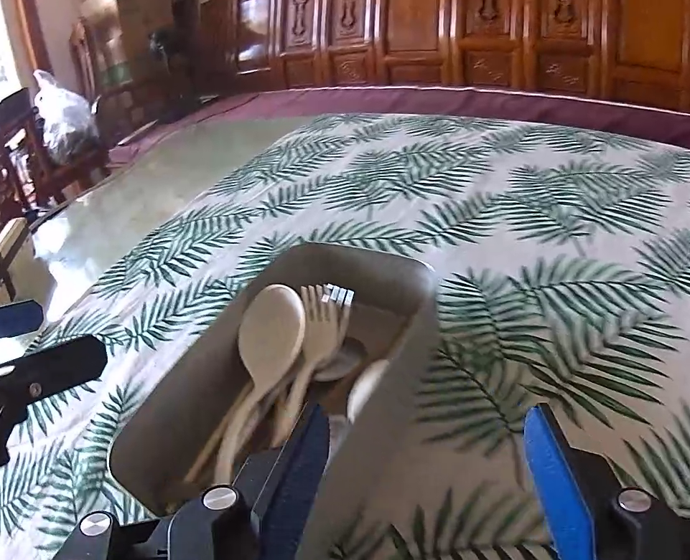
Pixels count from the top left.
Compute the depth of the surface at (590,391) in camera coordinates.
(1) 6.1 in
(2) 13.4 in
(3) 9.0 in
3
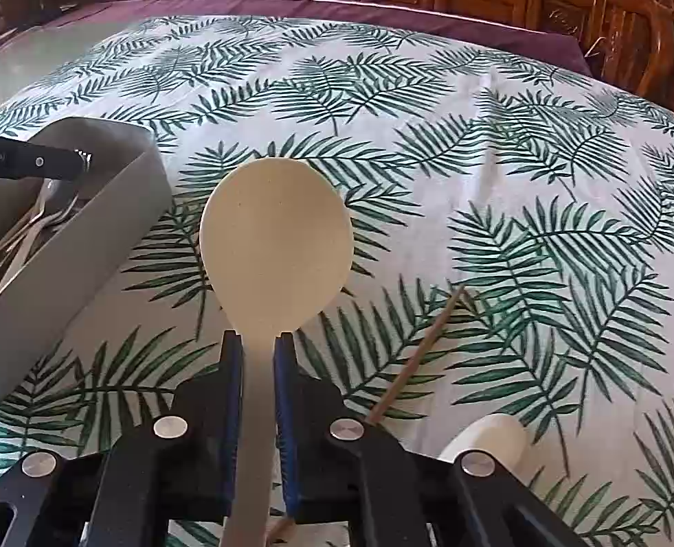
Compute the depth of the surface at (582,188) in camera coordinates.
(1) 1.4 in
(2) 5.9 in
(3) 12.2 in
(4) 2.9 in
3
